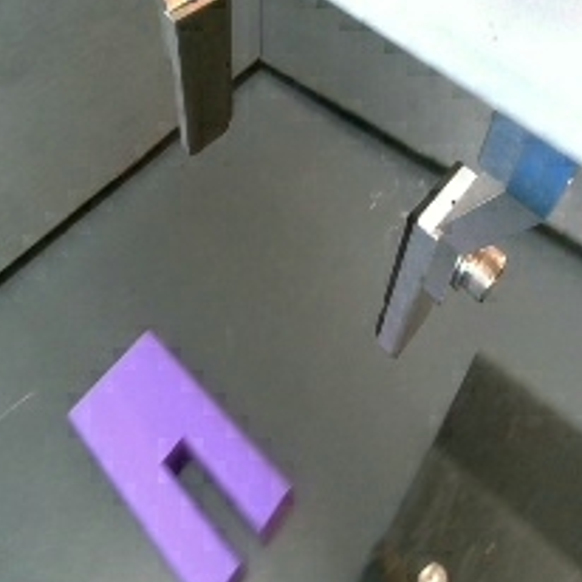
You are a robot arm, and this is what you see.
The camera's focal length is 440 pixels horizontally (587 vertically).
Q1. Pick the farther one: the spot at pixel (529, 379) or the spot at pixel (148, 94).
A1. The spot at pixel (148, 94).

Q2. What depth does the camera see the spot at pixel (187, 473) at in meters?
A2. Around 0.217 meters.

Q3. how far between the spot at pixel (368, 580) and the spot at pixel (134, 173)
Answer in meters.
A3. Around 0.272 meters.

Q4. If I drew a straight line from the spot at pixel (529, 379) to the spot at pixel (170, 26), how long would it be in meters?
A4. Around 0.223 meters.

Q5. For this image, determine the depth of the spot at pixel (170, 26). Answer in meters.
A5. Around 0.134 meters.

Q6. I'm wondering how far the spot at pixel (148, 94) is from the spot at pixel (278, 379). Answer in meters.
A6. Around 0.198 meters.

